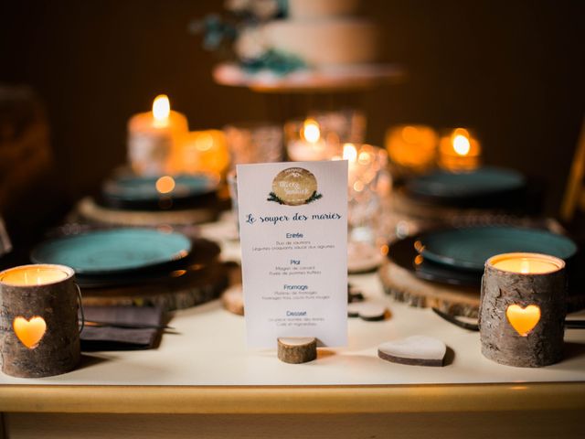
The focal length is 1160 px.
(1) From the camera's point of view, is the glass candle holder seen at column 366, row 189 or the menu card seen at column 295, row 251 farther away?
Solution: glass candle holder
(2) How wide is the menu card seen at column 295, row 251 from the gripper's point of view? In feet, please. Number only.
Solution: 0.3
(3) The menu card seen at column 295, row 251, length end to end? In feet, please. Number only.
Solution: 0.5
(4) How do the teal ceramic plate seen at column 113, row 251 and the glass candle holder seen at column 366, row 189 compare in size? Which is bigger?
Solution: teal ceramic plate
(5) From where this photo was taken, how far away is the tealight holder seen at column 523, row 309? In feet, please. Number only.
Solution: 3.5
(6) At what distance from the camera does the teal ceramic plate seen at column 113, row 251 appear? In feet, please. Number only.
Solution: 4.4
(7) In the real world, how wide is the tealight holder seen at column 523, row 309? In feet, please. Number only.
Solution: 0.3
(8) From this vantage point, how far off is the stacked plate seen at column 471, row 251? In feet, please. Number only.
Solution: 4.4
